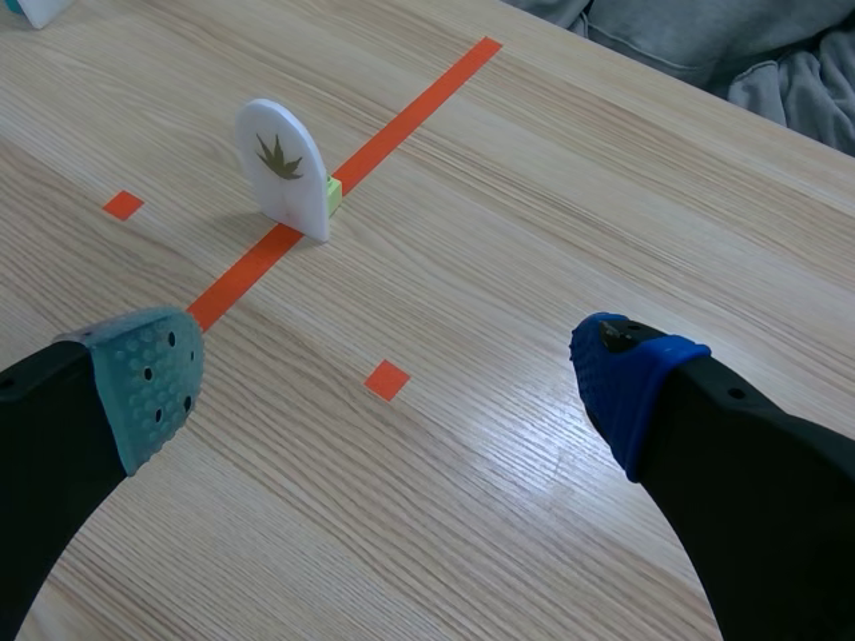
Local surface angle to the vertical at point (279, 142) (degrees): 7 deg
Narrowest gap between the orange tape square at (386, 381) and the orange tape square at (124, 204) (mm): 199 mm
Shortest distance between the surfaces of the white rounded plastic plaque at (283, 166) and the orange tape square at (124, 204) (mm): 80 mm
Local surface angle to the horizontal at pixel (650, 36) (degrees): 49 deg
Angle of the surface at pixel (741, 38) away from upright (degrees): 6 deg
